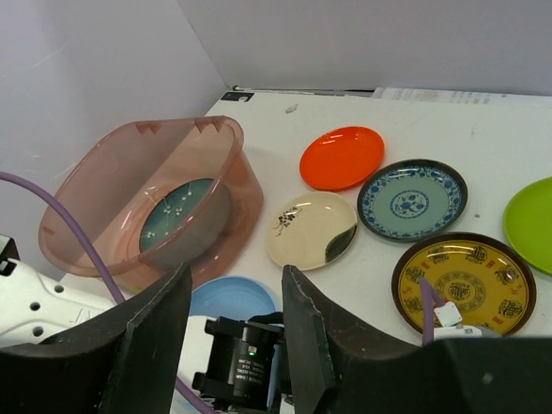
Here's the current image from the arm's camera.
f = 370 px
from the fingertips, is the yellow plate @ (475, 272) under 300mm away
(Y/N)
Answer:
N.
